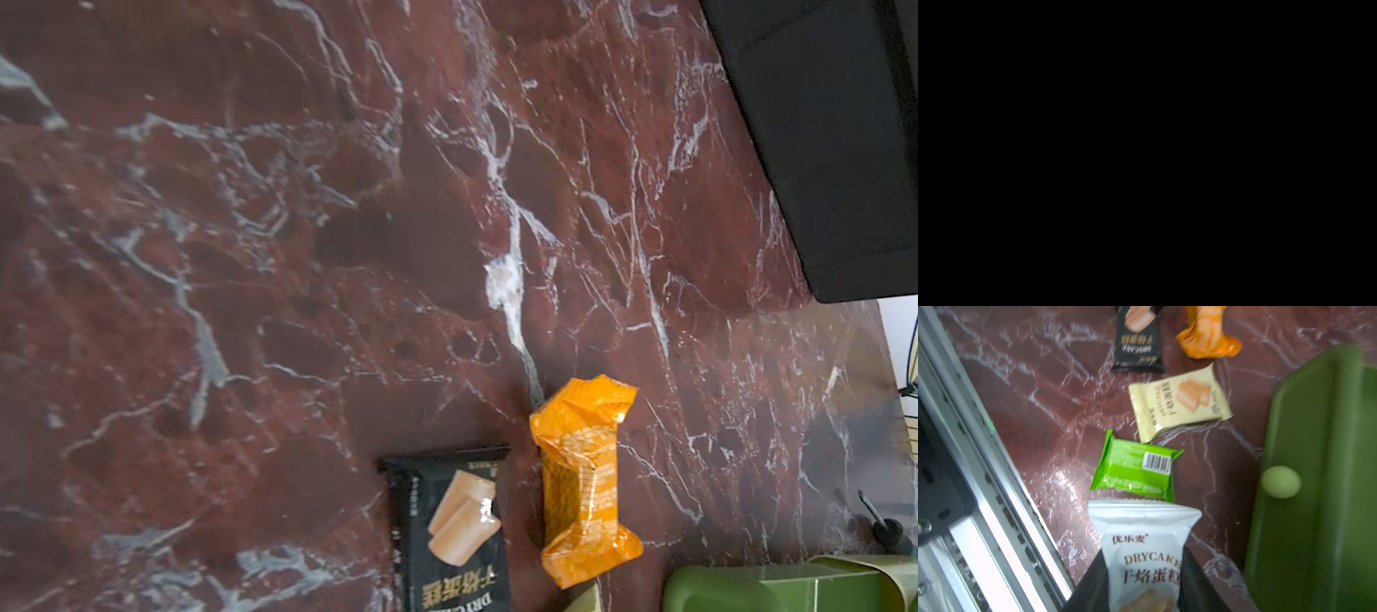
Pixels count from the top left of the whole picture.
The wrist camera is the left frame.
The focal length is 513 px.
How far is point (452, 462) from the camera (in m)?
0.190
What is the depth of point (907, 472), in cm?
60.9
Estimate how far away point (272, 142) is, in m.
0.167
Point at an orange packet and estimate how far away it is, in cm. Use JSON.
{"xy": [582, 482], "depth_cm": 22.2}
